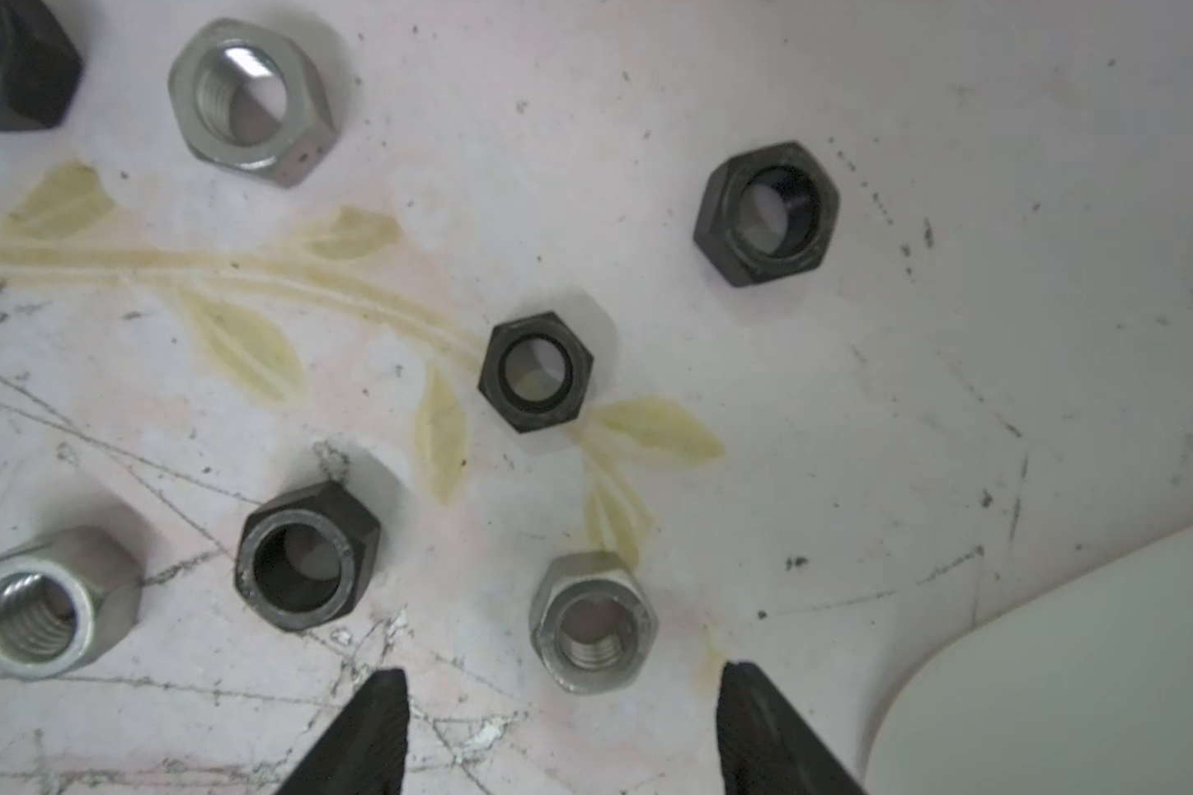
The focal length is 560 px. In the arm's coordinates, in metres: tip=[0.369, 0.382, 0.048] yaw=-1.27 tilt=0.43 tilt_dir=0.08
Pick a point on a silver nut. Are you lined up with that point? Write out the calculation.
Silver nut: at (593, 621)
Spot straight below the gripper: (552, 647)
Offset right in the picture ≈ 0.010 m
Offset up in the picture ≈ 0.001 m
Picture right, in the arm's axes = (cos(yaw), sin(yaw)) = (cos(-1.27), sin(-1.27)) = (0.296, -0.955)
Picture up, in the arm's axes = (-sin(yaw), cos(yaw)) = (0.955, 0.296)
Move = offset right × picture right + offset up × picture up = 0.010 × (0.296, -0.955) + 0.001 × (0.955, 0.296) = (0.004, -0.009) m
Goal = tip + move = (0.369, 0.382) + (0.004, -0.009) = (0.373, 0.373) m
Distance to move = √(0.004² + (-0.009)²) = 0.010 m
Lined up (within 0.02 m)? 0.010 < 0.02, so yes
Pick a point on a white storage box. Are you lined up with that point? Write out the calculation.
White storage box: at (1146, 668)
Spot straight below the gripper: (552, 647)
Offset right in the picture ≈ 0.142 m
Offset up in the picture ≈ -0.013 m
Picture right, in the arm's axes = (cos(yaw), sin(yaw)) = (cos(-1.27), sin(-1.27)) = (0.296, -0.955)
Picture up, in the arm's axes = (-sin(yaw), cos(yaw)) = (0.955, 0.296)
Move = offset right × picture right + offset up × picture up = 0.142 × (0.296, -0.955) + (-0.013) × (0.955, 0.296) = (0.030, -0.139) m
Goal = tip + move = (0.369, 0.382) + (0.030, -0.139) = (0.399, 0.243) m
Distance to move = √(0.030² + (-0.139)²) = 0.142 m
Lined up (within 0.02 m)? 0.142 ≥ 0.02, so no
